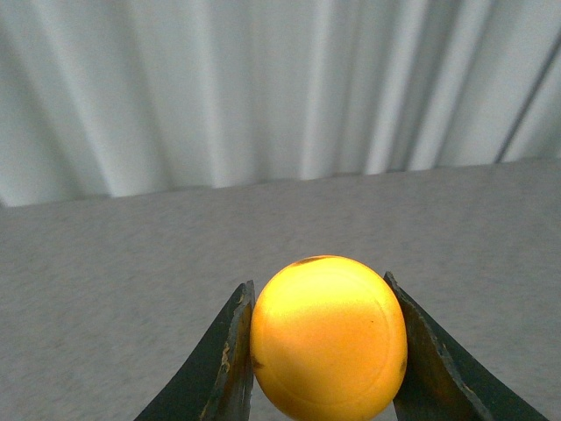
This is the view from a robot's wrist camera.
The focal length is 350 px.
I want to know how far the point at 431,146 is from the camera.
57.5 cm.
Find the speckled grey table and give the pixel.
105,263
Locate the white curtain and estimate the distance from the camera (cm).
263,88, 48.9 cm
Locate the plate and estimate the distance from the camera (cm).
Plate not found.
